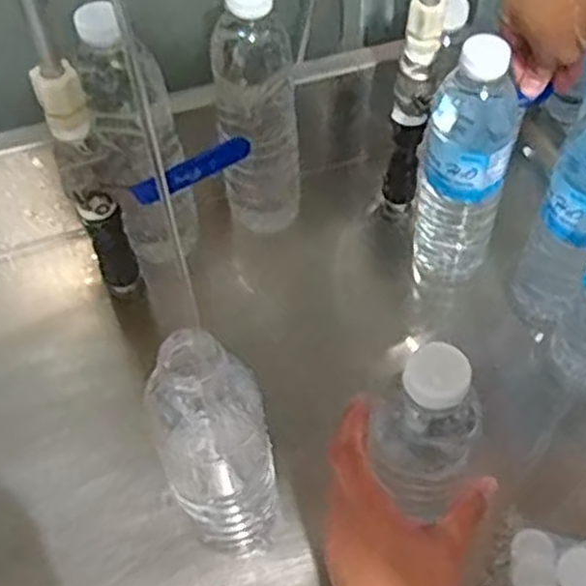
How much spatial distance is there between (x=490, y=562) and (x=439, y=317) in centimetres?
20.9

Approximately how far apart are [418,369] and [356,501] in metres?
0.10

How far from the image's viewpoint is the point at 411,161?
25.79 inches

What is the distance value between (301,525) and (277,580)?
0.04 meters

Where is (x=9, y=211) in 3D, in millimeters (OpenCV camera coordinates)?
(-224, -63, 649)

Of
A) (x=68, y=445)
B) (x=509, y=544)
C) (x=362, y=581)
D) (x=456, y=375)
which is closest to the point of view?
(x=456, y=375)

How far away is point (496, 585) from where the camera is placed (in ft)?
1.56

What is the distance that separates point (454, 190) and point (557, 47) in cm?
11.5

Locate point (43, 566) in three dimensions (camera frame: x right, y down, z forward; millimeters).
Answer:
(-164, 181, 509)

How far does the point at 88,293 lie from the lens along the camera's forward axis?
659 mm

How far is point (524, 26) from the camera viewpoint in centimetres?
51.6

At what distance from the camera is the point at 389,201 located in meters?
0.69

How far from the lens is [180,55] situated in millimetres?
685

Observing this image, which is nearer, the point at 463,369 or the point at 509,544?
the point at 463,369

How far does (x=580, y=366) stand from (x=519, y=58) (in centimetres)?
23.3

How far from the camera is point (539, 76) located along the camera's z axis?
562 mm

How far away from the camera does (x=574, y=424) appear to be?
0.56 metres

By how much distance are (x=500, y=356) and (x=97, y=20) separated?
1.227ft

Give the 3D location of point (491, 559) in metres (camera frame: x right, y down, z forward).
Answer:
(0.137, 0.184, 0.502)

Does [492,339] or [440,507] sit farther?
[492,339]

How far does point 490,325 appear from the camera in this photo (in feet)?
2.03

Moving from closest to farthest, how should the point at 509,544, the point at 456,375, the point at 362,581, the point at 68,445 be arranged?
1. the point at 456,375
2. the point at 362,581
3. the point at 509,544
4. the point at 68,445

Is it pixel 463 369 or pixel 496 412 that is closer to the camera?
pixel 463 369
